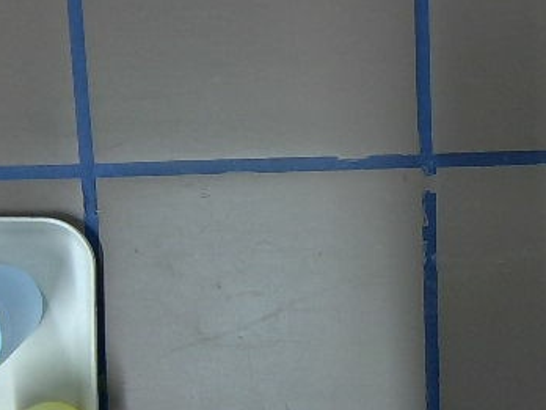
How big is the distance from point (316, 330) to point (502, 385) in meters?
0.14

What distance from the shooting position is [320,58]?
50.3 cm

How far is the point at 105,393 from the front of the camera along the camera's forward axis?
1.800ft

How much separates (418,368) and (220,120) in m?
0.23

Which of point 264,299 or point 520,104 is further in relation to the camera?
point 264,299

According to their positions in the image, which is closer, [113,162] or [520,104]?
[520,104]

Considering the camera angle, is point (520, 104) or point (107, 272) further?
point (107, 272)

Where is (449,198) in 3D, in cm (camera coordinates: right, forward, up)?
(12.4, 50.4, 0.4)

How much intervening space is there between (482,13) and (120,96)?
0.26m

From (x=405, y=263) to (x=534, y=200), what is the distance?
0.10m

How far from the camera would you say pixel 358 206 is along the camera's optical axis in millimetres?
512

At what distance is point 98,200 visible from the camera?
532 mm

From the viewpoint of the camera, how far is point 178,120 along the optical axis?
1.703 feet

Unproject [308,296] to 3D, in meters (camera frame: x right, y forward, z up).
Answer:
(0.026, 0.524, -0.065)

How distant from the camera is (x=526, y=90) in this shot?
489 millimetres

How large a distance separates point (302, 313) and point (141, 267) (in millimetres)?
118

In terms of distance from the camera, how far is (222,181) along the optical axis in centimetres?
52.1

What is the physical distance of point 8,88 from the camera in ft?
1.74

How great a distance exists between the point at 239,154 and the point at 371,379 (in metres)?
0.19

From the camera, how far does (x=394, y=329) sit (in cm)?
52.0

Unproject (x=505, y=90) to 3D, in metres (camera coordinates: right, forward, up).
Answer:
(0.162, 0.490, 0.080)
